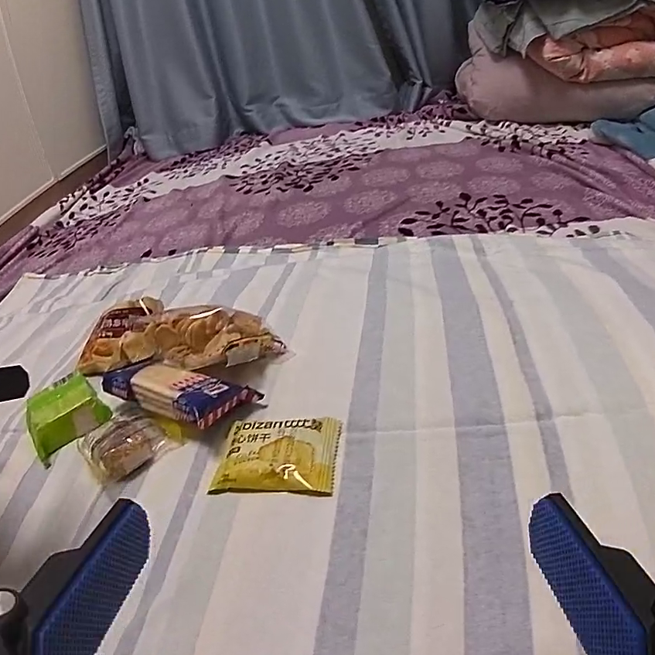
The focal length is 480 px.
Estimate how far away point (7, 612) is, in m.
0.059
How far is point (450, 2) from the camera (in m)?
1.114
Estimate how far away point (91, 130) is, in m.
1.253
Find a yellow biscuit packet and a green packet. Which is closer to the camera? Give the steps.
Yellow biscuit packet: pixel (270, 456), depth ≈ 26.3 cm
Green packet: pixel (63, 411), depth ≈ 31.6 cm
Compare the depths: 26.3 < 31.6
Closer: yellow biscuit packet
